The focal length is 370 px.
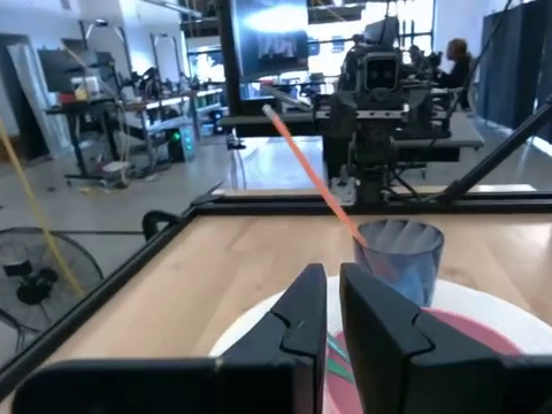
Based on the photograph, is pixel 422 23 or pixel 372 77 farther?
pixel 422 23

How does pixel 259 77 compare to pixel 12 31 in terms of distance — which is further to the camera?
pixel 12 31

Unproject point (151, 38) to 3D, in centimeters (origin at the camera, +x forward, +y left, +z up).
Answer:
(526.5, 172.8, 234.2)

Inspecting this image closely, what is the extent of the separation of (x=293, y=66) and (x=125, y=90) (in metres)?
4.291

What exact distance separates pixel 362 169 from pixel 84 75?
4.690 m

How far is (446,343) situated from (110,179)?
5037 millimetres

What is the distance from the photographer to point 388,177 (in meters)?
0.720

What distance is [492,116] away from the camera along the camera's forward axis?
4180 millimetres

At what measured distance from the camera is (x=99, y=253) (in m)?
2.808

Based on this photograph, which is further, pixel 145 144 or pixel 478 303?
pixel 145 144

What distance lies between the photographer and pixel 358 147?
67.8 cm

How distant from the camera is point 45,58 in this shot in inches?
170.02

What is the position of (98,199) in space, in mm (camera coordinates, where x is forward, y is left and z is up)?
(4091, 1906, 80)

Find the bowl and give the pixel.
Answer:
[475,328]

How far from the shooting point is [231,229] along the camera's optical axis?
0.714 meters

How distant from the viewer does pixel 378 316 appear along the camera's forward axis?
0.071 meters

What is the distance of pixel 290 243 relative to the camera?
0.635 metres

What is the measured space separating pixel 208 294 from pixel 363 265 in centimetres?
23.9
